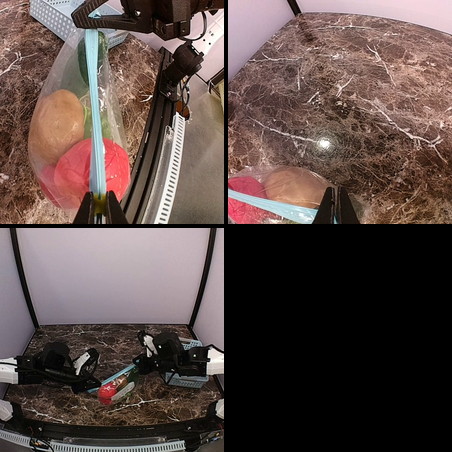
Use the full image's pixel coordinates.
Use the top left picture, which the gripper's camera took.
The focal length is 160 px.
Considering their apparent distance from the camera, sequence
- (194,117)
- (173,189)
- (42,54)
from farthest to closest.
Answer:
(194,117)
(42,54)
(173,189)

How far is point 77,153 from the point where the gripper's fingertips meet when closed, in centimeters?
4.1

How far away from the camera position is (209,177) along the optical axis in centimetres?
38.7

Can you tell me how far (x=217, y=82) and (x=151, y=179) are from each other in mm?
602

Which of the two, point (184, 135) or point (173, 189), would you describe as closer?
point (173, 189)

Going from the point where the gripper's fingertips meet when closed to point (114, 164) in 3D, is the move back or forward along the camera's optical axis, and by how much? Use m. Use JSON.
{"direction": "forward", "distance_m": 0.026}

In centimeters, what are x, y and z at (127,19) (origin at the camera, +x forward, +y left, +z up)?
(14.9, -1.8, 9.6)

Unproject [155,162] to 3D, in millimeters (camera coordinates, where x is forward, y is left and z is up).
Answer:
(330, -95, -109)

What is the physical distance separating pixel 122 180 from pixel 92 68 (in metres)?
0.091

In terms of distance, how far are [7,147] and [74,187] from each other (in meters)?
0.176

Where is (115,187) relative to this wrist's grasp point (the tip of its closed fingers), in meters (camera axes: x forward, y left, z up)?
(0.020, -0.010, -0.003)

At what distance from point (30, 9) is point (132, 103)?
0.415 meters

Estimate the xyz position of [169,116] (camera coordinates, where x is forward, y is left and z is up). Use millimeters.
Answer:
(426, -160, -12)

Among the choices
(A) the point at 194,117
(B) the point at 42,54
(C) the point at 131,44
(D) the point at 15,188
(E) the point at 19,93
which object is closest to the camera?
(D) the point at 15,188

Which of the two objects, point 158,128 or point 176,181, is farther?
point 158,128

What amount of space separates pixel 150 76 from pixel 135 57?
0.079 metres

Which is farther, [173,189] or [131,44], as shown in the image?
[131,44]

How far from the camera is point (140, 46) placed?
0.554 m

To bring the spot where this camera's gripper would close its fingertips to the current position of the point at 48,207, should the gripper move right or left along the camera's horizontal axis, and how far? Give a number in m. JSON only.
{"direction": "left", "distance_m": 0.088}

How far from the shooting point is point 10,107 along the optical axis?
250 mm

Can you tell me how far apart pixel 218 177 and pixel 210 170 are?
5.6 centimetres

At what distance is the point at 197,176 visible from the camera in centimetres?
36.7

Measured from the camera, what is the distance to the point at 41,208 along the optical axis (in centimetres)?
19.7

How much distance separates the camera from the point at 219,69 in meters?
0.610

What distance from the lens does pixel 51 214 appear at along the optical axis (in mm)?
199

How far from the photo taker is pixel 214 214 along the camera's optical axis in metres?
0.332

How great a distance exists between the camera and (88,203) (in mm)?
74
